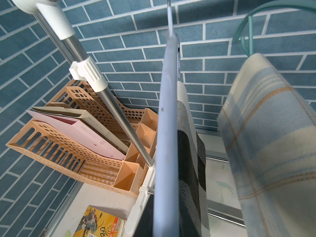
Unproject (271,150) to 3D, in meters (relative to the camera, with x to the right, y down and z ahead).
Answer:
(0.151, 0.039, 0.170)

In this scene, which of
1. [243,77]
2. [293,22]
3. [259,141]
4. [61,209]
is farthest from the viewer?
[61,209]

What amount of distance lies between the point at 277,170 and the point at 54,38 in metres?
0.67

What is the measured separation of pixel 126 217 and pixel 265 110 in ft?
0.71

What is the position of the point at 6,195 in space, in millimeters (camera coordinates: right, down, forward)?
(-464, 218, 410)

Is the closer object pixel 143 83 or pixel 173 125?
pixel 173 125

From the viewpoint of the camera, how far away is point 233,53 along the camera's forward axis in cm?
34.3

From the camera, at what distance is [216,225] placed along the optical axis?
36.7cm

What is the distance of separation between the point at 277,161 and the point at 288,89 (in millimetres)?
90

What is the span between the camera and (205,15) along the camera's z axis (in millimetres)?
308

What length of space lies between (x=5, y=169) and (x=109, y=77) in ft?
1.40

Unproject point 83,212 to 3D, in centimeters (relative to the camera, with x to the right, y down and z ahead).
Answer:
(-26.9, 31.8, 47.9)

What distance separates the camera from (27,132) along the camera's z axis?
41.8 cm

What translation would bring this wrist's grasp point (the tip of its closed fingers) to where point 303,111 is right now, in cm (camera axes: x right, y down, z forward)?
(16.5, -6.1, 5.6)

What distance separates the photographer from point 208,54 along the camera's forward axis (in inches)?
14.41

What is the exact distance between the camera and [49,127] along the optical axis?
0.41 metres

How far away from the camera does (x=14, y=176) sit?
423 millimetres

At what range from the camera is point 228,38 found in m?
0.32

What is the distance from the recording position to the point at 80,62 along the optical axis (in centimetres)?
20.6

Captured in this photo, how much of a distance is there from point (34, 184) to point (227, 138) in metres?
0.64

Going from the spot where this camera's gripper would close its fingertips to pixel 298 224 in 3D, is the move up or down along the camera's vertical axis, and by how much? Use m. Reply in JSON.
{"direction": "down", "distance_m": 0.054}

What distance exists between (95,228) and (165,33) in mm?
592

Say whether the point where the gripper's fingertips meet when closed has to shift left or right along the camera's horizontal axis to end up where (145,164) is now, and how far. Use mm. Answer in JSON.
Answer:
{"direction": "left", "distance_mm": 45}

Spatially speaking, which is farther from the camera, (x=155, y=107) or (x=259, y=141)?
(x=155, y=107)

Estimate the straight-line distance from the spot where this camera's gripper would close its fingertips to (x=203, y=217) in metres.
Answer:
0.06

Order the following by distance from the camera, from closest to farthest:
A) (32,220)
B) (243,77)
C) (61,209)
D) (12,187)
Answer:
(243,77) → (12,187) → (32,220) → (61,209)
